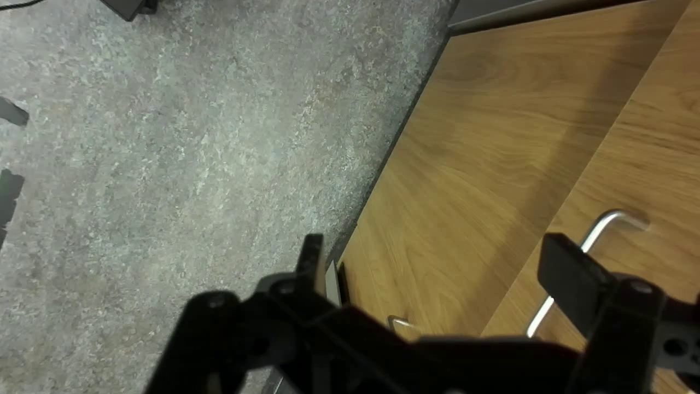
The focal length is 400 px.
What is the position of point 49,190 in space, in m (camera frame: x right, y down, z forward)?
(-0.714, -0.017, 0.949)

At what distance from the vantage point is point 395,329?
0.518 meters

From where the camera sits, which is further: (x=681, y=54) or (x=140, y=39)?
(x=140, y=39)

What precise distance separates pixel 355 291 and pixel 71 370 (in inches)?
35.63

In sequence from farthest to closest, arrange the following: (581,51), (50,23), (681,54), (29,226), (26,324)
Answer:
(26,324) → (29,226) → (50,23) → (581,51) → (681,54)

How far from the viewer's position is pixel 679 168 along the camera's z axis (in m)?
0.253

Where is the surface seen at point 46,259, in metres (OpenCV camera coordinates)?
(-0.759, 0.153, 0.997)

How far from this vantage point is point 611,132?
0.318m

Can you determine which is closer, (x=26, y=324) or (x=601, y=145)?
(x=601, y=145)

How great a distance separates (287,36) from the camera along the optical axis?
35.95 inches

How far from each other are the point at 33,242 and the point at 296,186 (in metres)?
0.652

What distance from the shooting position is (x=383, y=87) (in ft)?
3.184

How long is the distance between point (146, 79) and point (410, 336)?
80.4 centimetres

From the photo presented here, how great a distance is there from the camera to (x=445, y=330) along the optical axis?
424 millimetres

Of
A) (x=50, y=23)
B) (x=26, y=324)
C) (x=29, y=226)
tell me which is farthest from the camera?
(x=26, y=324)

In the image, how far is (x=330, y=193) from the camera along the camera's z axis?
103.1 centimetres

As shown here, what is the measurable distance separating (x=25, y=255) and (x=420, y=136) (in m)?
0.995

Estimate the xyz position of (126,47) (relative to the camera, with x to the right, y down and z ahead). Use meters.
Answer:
(-0.493, -0.327, 0.878)

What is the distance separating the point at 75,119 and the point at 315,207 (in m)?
0.583

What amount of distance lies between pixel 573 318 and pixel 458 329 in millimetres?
287

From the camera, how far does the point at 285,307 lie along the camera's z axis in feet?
0.352

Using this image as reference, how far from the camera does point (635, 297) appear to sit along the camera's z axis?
110 mm

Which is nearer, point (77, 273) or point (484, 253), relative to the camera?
point (484, 253)
